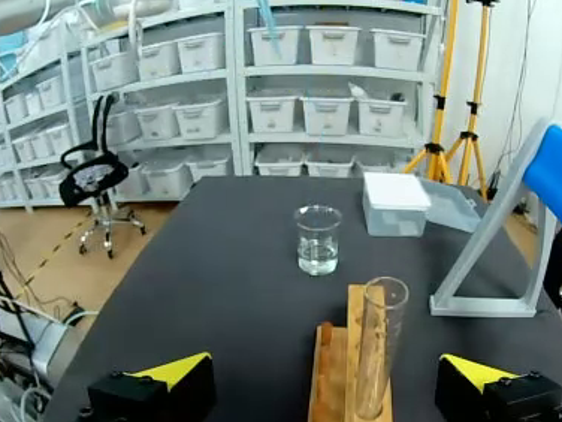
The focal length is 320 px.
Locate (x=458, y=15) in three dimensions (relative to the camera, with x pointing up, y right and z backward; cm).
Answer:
(143.0, 115.4, -165.1)

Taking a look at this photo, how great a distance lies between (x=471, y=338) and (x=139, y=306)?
456 mm

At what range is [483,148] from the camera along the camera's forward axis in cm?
208.6

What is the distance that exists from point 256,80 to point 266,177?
148.4 centimetres

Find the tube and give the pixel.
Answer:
[375, 349]

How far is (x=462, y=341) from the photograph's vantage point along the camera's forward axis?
1.031 ft

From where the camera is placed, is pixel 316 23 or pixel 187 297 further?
pixel 316 23

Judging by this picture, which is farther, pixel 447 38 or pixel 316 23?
pixel 316 23

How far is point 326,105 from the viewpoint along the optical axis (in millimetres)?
1697

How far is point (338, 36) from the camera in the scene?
1.535 m

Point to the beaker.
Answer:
(317,240)

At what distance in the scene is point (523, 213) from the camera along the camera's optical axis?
6.496ft

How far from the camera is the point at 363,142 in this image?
181.7 cm

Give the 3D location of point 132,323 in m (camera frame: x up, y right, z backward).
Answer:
(-0.148, -0.212, -0.385)

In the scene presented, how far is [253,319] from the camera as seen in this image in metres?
0.385

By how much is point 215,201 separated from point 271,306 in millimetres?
338

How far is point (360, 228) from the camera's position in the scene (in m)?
0.552

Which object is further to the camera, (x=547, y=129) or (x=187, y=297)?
(x=187, y=297)

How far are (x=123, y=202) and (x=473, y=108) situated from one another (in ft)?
8.797
